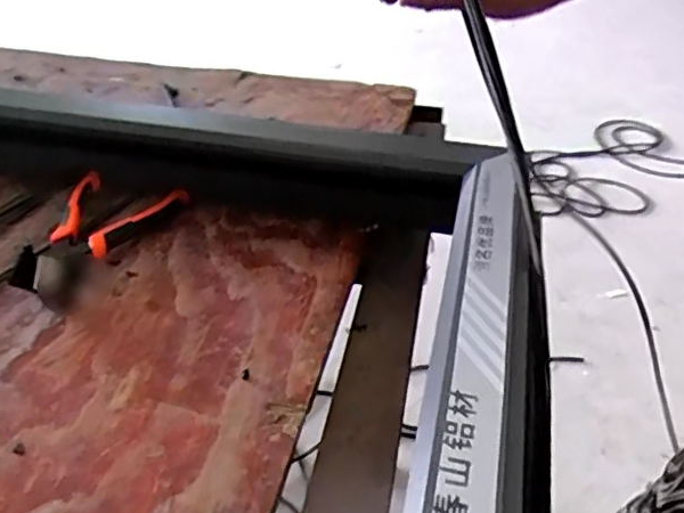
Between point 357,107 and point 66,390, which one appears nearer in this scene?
point 66,390

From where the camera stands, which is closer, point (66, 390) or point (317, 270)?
point (66, 390)

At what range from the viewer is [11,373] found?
0.420 m

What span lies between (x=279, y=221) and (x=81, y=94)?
0.364 m

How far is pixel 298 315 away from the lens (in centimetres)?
47.1

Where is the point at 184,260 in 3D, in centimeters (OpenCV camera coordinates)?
(-13.0, 0.3, 52.4)

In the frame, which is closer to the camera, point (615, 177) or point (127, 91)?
point (127, 91)

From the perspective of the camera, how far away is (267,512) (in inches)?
13.51

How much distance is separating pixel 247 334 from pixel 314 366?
56 millimetres

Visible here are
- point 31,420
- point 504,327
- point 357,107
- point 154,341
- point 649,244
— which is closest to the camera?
point 504,327

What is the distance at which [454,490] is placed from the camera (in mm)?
271

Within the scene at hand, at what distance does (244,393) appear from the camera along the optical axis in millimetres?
409

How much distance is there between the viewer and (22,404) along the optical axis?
40.0 centimetres

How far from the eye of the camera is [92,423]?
0.390 metres

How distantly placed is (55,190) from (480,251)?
0.412 meters

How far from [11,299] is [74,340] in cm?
7.4

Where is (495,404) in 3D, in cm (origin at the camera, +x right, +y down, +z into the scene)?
(7.3, 7.0, 30.8)

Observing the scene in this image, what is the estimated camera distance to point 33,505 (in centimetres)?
34.4

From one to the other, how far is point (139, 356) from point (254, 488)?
0.442ft

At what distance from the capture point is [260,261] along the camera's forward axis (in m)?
0.527

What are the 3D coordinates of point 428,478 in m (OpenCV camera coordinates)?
(0.037, 0.095, 0.276)

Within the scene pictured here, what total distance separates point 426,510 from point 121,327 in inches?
11.01

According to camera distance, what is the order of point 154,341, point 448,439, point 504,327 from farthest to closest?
point 154,341, point 504,327, point 448,439
